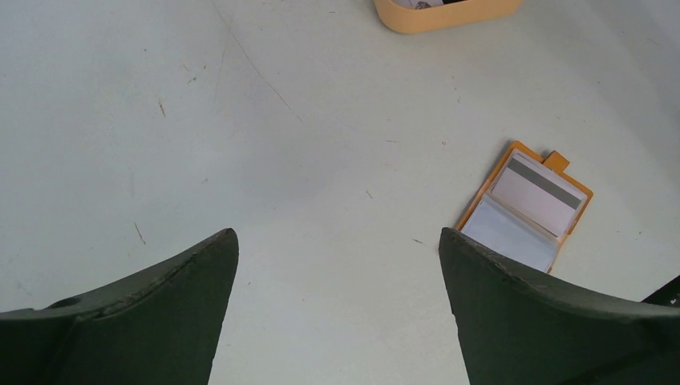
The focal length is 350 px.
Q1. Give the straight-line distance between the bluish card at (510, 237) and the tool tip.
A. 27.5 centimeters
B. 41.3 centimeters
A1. A. 27.5 centimeters

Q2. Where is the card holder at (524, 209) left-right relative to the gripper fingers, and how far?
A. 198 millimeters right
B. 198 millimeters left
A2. A. 198 millimeters right

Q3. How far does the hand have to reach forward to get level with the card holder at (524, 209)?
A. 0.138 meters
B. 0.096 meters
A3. A. 0.138 meters

